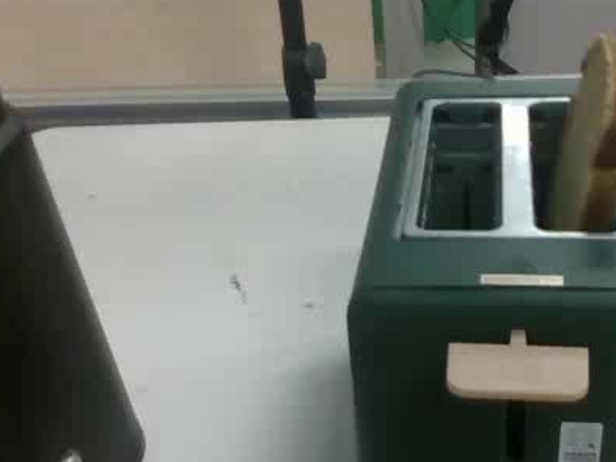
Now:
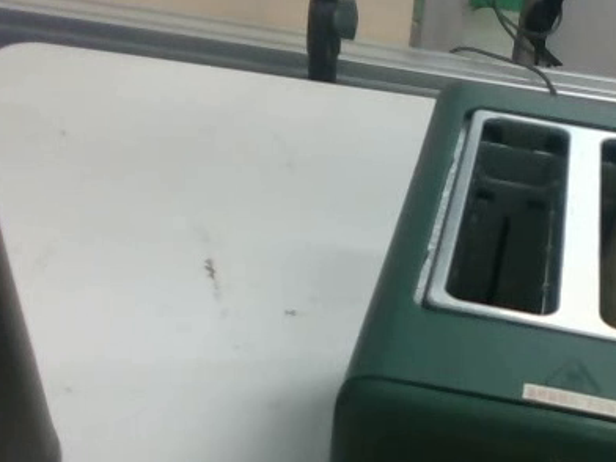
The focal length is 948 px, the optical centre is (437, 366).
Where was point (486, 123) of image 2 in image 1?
[435, 109]
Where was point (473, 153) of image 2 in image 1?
[427, 131]
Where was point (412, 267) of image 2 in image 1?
[390, 217]
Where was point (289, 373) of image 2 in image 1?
[315, 351]
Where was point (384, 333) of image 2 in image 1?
[374, 260]
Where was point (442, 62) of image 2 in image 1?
hidden
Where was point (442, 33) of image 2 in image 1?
[403, 64]
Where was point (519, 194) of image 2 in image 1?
[472, 162]
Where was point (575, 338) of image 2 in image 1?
[517, 241]
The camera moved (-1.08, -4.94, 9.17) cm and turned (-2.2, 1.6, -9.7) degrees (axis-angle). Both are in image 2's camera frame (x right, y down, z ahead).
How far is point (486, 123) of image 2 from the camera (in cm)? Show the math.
In image 1: (435, 109)
Lens distortion: small
Corrected for the turn = (435, 109) rotated by (2.2, -1.6, 9.7) degrees = (455, 71)
Parallax in y = 71 − 123 = -52 px
Pixels from centre = 71 − 366 = -295 px
Depth = (focal length × move down − pixels from centre × move ahead) / parallax = (948 × (-4.94) − (-295) × 9.17) / (-52) = (-4683.12 − (-2705.15)) / (-52) = -1977.97 / (-52) = 38.0 cm
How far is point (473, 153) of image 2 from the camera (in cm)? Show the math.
In image 1: (427, 131)
Lens distortion: small
Corrected for the turn = (427, 131) rotated by (2.2, -1.6, 9.7) degrees = (444, 92)
Parallax in y = 92 − 153 = -61 px
Pixels from centre = 92 − 366 = -274 px
Depth = (focal length × move down − pixels from centre × move ahead) / parallax = (948 × (-4.94) − (-274) × 9.17) / (-61) = (-4683.12 − (-2512.58)) / (-61) = -2170.54 / (-61) = 35.6 cm
